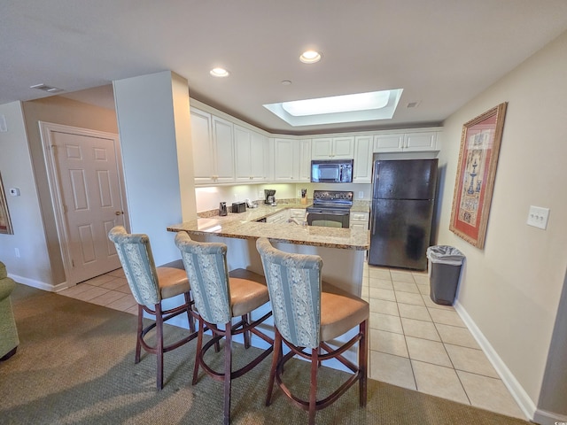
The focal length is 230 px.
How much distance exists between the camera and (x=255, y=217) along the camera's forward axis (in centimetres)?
307

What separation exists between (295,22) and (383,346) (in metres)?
2.45

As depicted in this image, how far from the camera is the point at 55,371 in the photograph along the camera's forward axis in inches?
67.9

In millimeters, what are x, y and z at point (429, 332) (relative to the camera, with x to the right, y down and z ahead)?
(1372, 1130, 2186)

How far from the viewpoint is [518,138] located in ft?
5.67

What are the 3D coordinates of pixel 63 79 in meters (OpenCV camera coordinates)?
(-1.91, -1.16, 2.02)

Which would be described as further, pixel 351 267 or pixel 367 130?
pixel 367 130

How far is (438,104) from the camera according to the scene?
8.88ft

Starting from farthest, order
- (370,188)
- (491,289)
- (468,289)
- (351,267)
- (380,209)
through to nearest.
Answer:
(370,188), (380,209), (468,289), (491,289), (351,267)

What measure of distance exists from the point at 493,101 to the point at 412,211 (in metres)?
1.58

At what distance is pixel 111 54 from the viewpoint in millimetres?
1629

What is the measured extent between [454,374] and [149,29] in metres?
3.08

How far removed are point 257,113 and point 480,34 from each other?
2.35 meters

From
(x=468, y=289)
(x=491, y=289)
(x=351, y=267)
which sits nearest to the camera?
(x=351, y=267)

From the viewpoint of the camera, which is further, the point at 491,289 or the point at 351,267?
the point at 491,289

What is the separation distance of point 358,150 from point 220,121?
7.73ft

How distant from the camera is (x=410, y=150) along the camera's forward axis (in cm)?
371

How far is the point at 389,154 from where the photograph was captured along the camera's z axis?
13.3 feet

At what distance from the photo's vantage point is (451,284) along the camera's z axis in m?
2.59

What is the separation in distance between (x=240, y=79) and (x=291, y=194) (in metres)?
2.89

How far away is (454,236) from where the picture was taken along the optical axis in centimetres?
280

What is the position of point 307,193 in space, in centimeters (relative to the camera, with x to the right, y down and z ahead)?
(49, -39, 470)
